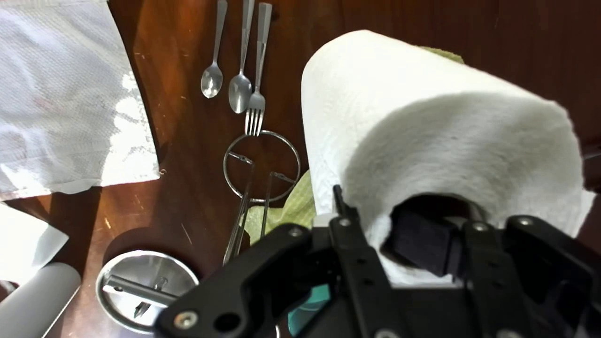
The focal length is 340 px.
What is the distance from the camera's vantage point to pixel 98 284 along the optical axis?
62.5 cm

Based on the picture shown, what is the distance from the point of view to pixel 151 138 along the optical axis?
1.753ft

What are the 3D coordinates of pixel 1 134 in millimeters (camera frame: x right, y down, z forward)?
(-455, -57, 520)

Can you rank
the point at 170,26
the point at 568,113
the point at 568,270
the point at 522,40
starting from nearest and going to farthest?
the point at 568,270
the point at 170,26
the point at 522,40
the point at 568,113

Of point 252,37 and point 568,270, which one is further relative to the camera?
point 252,37

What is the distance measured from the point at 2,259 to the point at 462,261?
75.0 cm

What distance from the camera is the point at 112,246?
1.987 ft

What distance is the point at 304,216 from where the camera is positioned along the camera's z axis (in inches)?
21.76

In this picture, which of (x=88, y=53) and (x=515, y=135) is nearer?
(x=515, y=135)

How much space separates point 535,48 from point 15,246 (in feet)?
2.934

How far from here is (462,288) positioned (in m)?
0.088

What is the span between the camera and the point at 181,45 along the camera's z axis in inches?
19.23

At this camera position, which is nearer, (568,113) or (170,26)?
(170,26)

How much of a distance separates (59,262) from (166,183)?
0.833 feet

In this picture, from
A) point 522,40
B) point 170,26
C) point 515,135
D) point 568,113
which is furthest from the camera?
point 568,113

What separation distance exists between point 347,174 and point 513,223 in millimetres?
62

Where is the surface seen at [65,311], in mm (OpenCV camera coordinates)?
(-451, 265, 653)

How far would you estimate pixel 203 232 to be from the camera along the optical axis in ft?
1.984

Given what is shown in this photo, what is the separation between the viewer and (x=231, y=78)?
19.97 inches

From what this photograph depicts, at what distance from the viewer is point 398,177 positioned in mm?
147

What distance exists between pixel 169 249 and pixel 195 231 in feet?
0.199

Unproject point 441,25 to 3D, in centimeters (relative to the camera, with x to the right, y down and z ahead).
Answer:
(20.1, -21.3, 50.2)

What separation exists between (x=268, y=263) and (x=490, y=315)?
0.059 m
